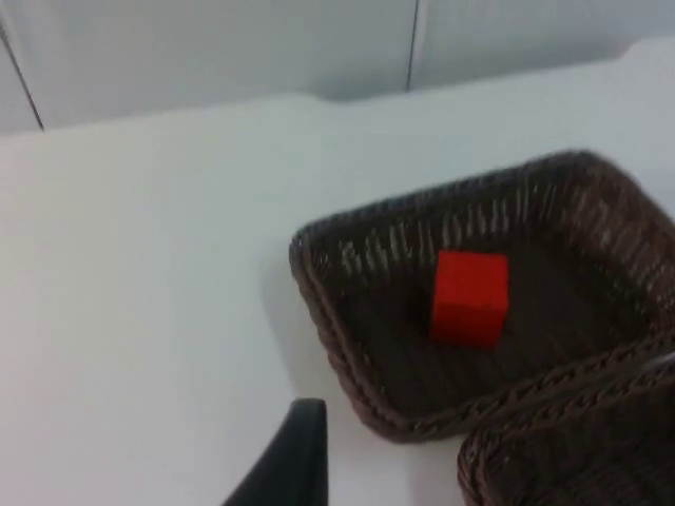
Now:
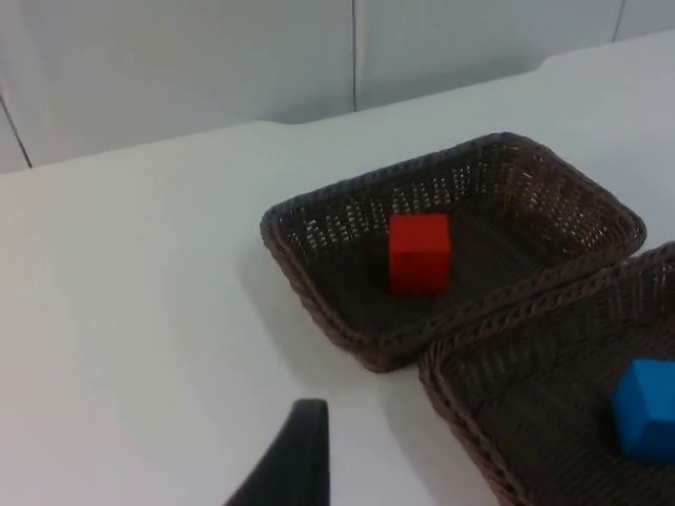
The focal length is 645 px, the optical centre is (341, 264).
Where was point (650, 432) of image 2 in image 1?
out of view
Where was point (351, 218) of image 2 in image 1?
[394, 242]
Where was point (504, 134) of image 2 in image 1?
[583, 154]
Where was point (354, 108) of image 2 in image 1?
[408, 85]
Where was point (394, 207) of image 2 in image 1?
[445, 231]
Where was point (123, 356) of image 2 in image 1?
[123, 382]
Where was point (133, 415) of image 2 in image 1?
[127, 460]
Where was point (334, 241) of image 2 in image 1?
[373, 268]
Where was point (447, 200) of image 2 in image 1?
[506, 227]
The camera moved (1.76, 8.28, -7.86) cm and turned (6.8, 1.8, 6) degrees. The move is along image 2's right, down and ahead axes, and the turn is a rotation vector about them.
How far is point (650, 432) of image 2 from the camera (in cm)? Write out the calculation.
Match in image 1: out of view, so can't triangulate
Depth by eye ≈ 42.3 cm
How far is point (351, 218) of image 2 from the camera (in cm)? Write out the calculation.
Match in image 1: (394, 242)
Lens distortion: small
Corrected for the turn = (394, 242) rotated by (-6.8, -1.8, -6) degrees = (375, 314)
Shift in y = 314 - 218 = 96 px
Pixels from centre = 314 - 264 = 50 px
Depth = (focal length × move down - pixels from centre × move ahead) / shift = (645 × 8.28 - 50 × (-7.86)) / 96 = (5340.6 - (-393)) / 96 = 5733.6 / 96 = 59.7 cm
